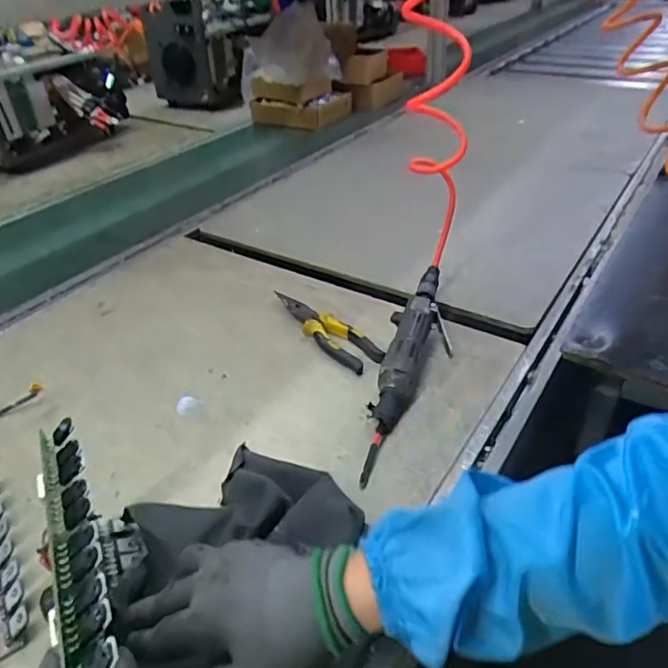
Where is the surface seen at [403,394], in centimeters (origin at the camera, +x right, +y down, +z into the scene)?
(7.4, 6.4, 58.7)

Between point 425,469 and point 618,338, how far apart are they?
30.7cm

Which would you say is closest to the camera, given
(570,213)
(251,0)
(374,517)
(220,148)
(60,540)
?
(60,540)

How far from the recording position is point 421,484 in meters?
0.515

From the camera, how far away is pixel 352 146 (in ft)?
3.978

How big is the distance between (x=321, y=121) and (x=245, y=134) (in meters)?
0.296

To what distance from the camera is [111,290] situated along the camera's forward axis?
822 mm

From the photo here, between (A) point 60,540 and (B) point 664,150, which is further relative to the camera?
(B) point 664,150

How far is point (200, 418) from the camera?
607 millimetres

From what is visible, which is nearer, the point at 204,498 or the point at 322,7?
the point at 204,498

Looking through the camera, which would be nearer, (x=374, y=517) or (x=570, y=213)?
(x=374, y=517)

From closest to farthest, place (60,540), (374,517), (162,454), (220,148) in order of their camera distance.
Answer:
1. (60,540)
2. (374,517)
3. (162,454)
4. (220,148)

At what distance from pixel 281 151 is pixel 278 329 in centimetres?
75.0

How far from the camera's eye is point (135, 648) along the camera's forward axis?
0.379 metres

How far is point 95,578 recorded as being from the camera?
31.1 centimetres

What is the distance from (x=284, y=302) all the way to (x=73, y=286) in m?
0.342

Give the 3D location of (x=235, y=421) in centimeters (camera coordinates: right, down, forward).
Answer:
(-10.6, 9.4, 59.5)

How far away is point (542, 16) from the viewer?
2.271 m

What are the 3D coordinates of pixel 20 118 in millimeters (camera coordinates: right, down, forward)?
(-717, -492, 1268)

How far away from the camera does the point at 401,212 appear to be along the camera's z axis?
52.42 inches

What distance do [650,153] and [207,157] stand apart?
3.096 ft

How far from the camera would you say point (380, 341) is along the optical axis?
0.692 metres

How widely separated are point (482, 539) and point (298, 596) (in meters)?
0.123
